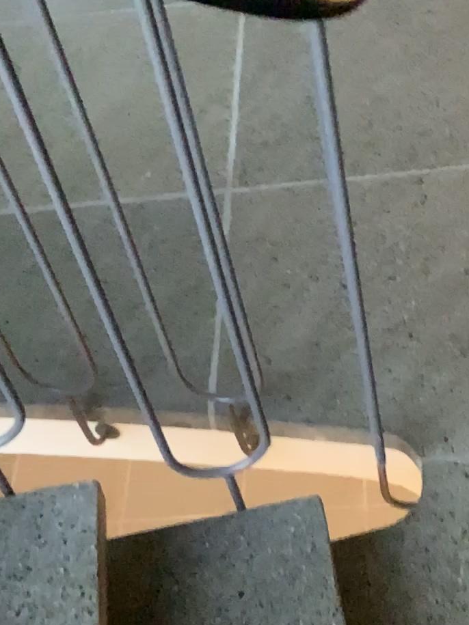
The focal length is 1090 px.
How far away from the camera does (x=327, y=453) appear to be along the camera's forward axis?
1859 mm

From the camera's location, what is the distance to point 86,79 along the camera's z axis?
2.54 meters

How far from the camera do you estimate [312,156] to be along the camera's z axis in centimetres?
227

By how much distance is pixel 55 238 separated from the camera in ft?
7.09

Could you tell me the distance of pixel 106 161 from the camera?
2.34 m

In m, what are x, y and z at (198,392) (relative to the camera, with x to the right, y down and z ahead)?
(-0.06, 0.14, 1.99)

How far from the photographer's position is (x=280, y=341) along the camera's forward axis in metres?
1.99

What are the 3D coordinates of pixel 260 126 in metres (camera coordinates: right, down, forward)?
(0.06, -0.40, 2.33)

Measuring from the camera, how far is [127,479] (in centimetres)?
202

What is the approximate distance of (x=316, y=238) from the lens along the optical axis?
2146 millimetres

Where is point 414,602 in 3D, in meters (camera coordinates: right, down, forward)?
(0.27, 0.43, 1.61)

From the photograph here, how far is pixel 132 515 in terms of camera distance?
1.97 m
